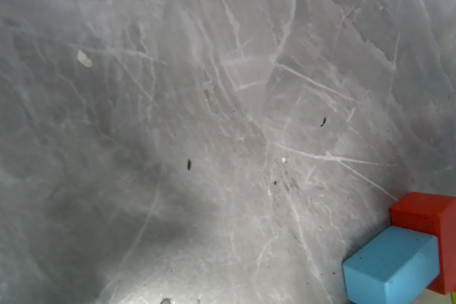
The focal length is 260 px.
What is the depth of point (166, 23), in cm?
10.8
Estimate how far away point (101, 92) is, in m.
0.100
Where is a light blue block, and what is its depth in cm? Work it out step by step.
Location: (390, 271)
Endpoints: (356, 303), (426, 233)
Size in the image = √((426 - 356)² + (303 - 233)²) = 99 px
Real size ≈ 6.4 cm
Distance from the camera = focal length × real size / size in the image = 260 × 6.4 / 99 = 16.8 cm
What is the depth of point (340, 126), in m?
0.160
